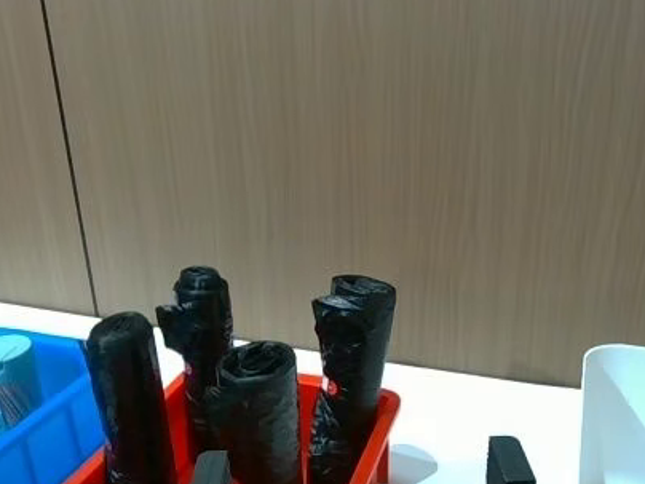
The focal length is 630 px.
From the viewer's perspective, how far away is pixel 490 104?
1.763 feet

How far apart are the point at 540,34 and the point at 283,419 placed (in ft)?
1.217

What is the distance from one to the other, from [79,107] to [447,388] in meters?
0.484

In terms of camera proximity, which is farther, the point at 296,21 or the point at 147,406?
the point at 296,21

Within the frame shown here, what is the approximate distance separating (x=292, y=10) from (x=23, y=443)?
41.5cm

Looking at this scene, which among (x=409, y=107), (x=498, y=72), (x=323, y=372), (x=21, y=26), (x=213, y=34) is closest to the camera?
(x=323, y=372)

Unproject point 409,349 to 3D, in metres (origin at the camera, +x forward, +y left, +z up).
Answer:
(0.643, -0.090, -0.111)

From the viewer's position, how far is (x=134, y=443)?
1.254ft

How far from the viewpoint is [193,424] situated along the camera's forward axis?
1.567 ft

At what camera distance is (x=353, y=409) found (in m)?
0.435

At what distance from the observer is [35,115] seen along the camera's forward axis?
2.312 ft

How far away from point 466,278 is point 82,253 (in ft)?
1.461

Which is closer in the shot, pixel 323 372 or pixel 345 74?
pixel 323 372

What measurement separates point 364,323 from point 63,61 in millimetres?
462

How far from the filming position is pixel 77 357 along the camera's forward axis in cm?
55.1

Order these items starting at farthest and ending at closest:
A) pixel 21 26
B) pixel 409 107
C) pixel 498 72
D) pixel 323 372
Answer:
pixel 21 26 → pixel 409 107 → pixel 498 72 → pixel 323 372

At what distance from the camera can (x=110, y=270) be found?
739 millimetres

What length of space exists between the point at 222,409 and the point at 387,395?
17.8 centimetres

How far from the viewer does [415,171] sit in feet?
1.903

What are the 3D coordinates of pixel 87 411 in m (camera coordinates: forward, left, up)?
(0.502, 0.187, -0.135)

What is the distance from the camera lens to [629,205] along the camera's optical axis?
523 mm

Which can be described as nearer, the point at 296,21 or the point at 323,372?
the point at 323,372

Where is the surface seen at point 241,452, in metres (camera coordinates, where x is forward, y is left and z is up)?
(0.335, 0.043, -0.113)
